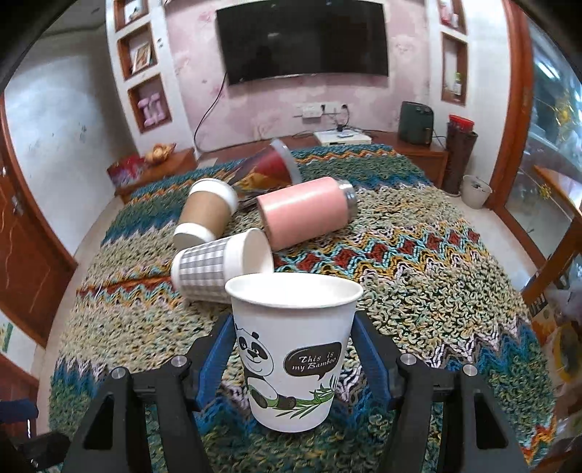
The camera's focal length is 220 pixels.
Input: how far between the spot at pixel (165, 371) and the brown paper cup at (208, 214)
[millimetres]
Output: 206 mm.
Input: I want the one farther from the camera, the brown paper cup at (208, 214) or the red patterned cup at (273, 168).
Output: The red patterned cup.
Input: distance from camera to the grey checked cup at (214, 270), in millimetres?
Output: 176 mm.
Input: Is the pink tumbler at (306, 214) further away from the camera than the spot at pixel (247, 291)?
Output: Yes.
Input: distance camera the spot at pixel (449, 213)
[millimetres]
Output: 273 mm.
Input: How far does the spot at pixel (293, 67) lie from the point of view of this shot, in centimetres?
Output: 103.5 cm.
